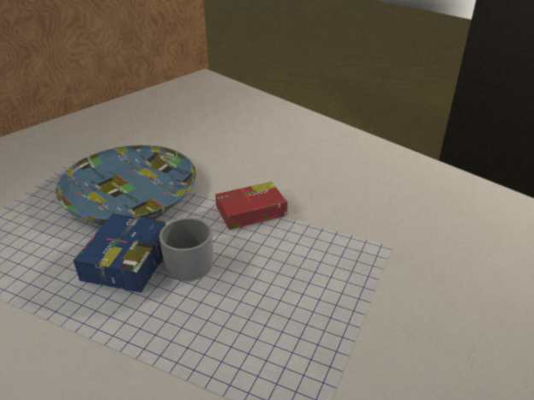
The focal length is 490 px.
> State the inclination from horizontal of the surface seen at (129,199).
approx. 0 deg
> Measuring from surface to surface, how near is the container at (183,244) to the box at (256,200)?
approx. 6.5 centimeters
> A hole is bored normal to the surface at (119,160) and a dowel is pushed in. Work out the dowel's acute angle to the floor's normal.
approx. 21 deg
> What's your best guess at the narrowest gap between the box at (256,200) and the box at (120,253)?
approx. 9.8 centimeters
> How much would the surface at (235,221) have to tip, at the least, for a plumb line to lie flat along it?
approx. 0 deg
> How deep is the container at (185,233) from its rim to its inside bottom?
approx. 5.5 centimeters
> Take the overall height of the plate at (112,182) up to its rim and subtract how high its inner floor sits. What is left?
approx. 2.5 centimeters
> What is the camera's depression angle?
approx. 35 deg
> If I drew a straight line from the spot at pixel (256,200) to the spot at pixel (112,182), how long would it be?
approx. 31.1 centimeters
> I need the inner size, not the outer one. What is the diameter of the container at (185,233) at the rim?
approx. 7.3 centimeters
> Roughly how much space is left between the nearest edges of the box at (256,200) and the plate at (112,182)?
approx. 5.3 centimeters
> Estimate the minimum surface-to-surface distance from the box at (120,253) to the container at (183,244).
approx. 0.8 centimeters
